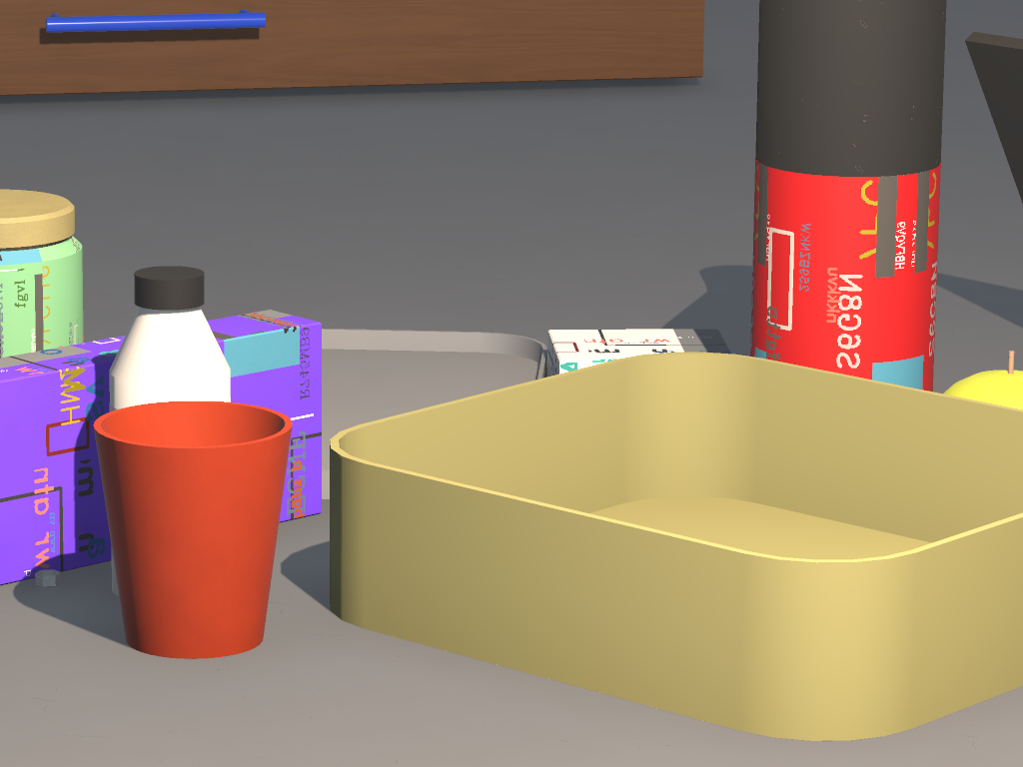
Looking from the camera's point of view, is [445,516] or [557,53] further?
[557,53]

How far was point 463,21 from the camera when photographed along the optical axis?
121.06 inches

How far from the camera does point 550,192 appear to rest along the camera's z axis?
271.9cm

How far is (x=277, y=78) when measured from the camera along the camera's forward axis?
10.015ft

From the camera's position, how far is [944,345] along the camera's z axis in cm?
229.1

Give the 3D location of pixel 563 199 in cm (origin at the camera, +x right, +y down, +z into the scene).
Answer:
(3.4, -12.0, 269.6)

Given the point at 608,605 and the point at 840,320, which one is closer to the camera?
the point at 608,605

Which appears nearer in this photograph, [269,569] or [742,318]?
[269,569]

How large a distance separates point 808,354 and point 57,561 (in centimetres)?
37.5

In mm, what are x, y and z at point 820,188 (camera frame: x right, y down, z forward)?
(144, -91, 1935)

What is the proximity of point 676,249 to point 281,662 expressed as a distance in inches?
34.79

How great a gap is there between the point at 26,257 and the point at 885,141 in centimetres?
40.3

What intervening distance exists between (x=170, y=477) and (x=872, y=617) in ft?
0.958

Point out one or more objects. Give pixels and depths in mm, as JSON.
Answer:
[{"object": "nut", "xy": [48, 578], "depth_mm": 1805}]

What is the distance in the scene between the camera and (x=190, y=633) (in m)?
1.702

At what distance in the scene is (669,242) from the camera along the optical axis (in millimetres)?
2562

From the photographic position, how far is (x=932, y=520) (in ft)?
6.164

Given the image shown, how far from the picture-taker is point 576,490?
75.39 inches
